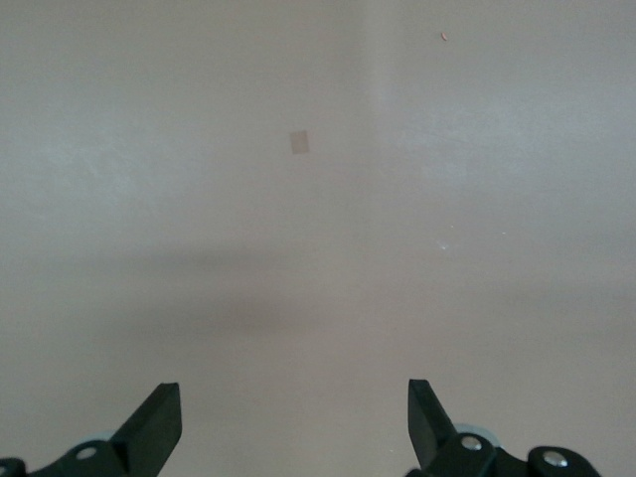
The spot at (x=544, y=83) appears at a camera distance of 504 millimeters.
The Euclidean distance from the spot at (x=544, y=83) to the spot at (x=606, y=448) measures 534 millimeters.
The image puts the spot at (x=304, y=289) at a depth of 553 millimeters.
